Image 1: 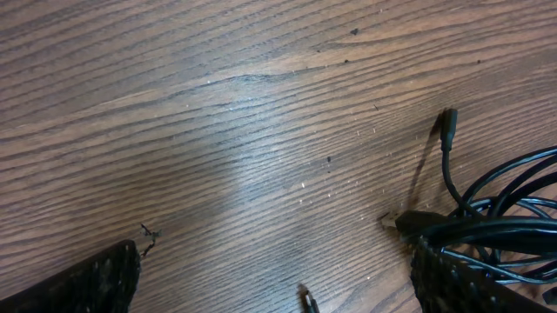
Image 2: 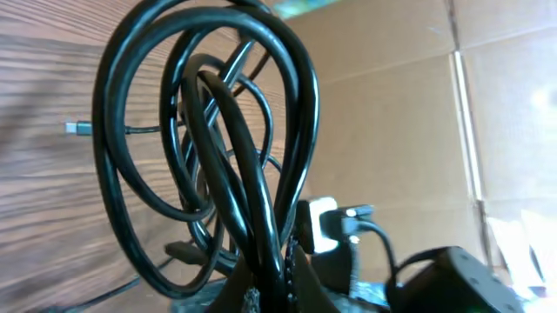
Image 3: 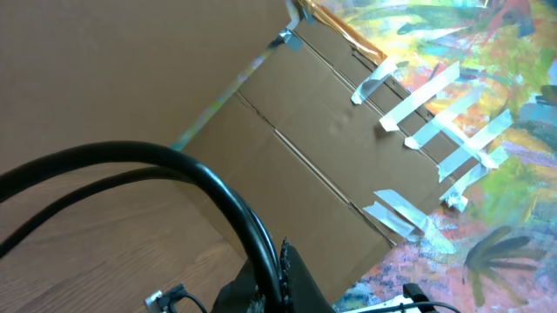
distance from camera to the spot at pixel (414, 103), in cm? The spot at pixel (414, 103) sits about 98.5 centimeters away.
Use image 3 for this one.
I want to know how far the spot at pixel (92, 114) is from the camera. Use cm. Around 62.4 centimeters.
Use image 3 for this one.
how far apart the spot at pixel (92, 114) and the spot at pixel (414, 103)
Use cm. 96.4 centimeters or so.
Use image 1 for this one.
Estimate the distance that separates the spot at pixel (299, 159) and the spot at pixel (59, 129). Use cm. Estimated: 13.8 centimeters.
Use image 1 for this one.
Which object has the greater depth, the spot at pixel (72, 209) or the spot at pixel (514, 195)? It would be the spot at pixel (514, 195).
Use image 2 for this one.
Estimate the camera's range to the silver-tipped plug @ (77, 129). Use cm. 24.5 centimeters from the camera.
